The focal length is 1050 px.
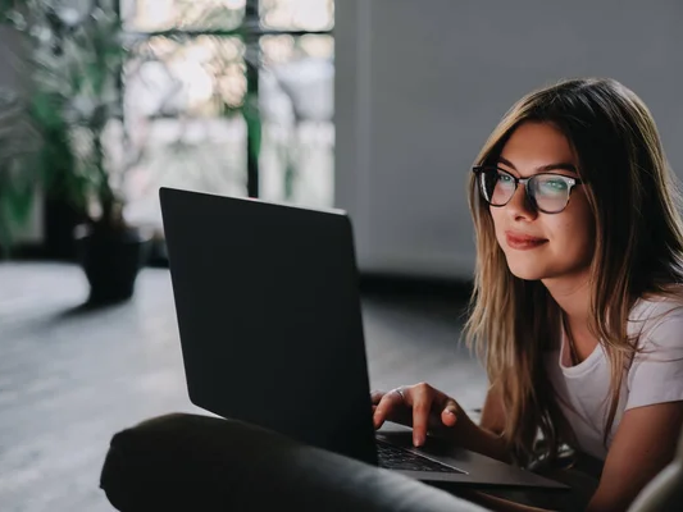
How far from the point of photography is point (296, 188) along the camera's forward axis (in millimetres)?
5370

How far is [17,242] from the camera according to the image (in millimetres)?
5782

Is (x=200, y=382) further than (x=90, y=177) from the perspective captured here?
No

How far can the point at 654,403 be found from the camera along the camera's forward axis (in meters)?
1.32

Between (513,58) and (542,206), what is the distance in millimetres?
3471

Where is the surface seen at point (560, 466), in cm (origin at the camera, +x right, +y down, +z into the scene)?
(36, 35, 173)

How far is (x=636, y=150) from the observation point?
4.65ft

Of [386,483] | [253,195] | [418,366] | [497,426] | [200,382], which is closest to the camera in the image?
[386,483]

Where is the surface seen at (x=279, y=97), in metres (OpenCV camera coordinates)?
(-0.31, -0.80, 5.31)

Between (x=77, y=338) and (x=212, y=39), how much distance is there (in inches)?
65.9

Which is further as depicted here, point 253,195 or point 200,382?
point 253,195

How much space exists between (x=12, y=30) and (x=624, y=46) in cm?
311

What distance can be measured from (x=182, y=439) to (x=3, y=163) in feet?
12.4

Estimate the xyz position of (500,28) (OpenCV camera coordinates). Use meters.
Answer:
(0.72, -1.03, 4.76)

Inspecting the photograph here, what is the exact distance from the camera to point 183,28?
203 inches

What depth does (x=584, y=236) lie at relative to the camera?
4.71 ft

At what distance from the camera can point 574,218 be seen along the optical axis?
142 centimetres

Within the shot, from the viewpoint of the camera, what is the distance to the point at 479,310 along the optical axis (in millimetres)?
1756

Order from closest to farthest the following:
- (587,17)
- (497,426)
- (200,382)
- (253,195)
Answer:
1. (200,382)
2. (497,426)
3. (587,17)
4. (253,195)

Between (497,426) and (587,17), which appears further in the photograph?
(587,17)

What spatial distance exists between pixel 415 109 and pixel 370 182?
0.42 meters

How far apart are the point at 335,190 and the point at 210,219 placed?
4042 mm

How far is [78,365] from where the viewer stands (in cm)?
373
